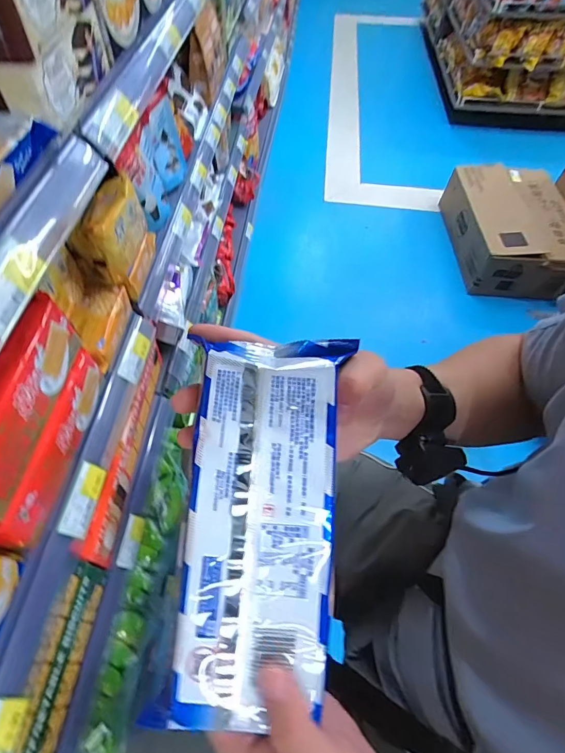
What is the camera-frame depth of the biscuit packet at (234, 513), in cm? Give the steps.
Opposite edges: (303, 342), (234, 733)
Actual size across the line of sight ≈ 25.8 cm
Size in the image = √((303 − 234)² + (733 − 342)²) = 397 px
Focal length ≈ 410 px
Depth = focal length × actual size ÷ size in the image = 410 × 25.8 ÷ 397 = 26.6 cm
